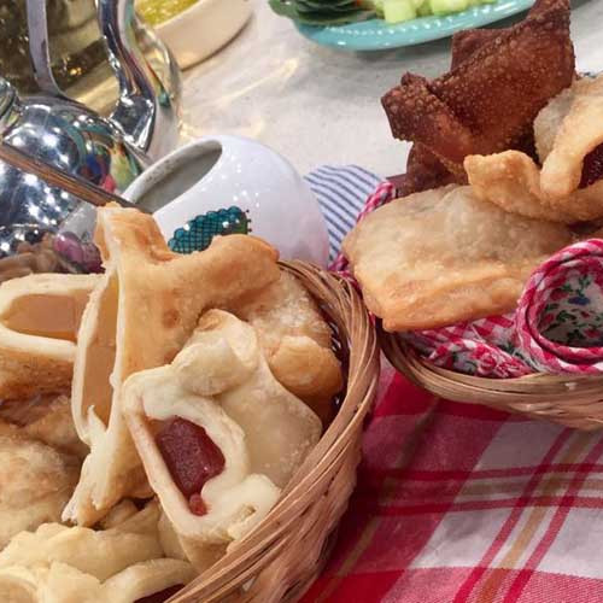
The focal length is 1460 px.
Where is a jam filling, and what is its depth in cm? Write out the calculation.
Location: (189, 458)
Edge pixels: (176, 417), (206, 511)
Size in pixels = √((206 - 176)² + (511 - 417)²) = 99 px
Actual size ≈ 3.2 cm
Depth = focal length · actual size / size in pixels = 1460 · 3.2 / 99 = 47.2 cm
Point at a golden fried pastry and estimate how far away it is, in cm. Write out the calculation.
Location: (144, 335)
Edge pixels: (66, 519), (214, 239)
Size in pixels = √((214 - 66)² + (519 - 239)²) = 317 px
Actual size ≈ 10.9 cm
Depth = focal length · actual size / size in pixels = 1460 · 10.9 / 317 = 50.2 cm
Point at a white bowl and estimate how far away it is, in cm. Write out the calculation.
Location: (235, 192)
Edge pixels: (144, 173), (325, 221)
Size in pixels = √((325 - 144)² + (221 - 173)²) = 187 px
Actual size ≈ 7.7 cm
Depth = focal length · actual size / size in pixels = 1460 · 7.7 / 187 = 60.1 cm
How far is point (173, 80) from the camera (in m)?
0.844
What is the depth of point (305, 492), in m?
0.457
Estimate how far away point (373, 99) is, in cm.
80.0
